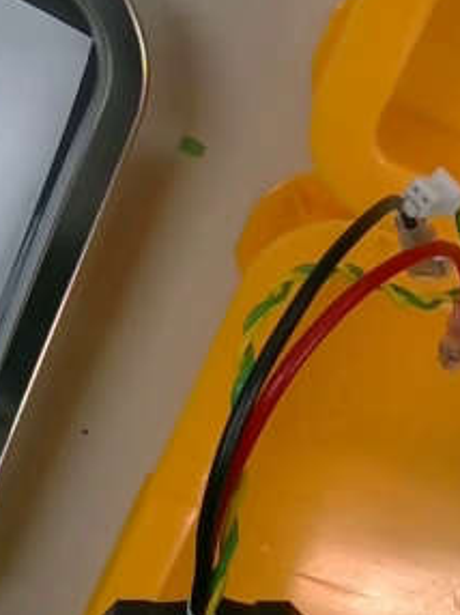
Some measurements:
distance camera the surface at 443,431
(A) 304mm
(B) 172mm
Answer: A
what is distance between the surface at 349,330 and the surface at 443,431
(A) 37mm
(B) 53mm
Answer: B
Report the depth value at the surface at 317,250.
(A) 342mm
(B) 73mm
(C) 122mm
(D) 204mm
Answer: D
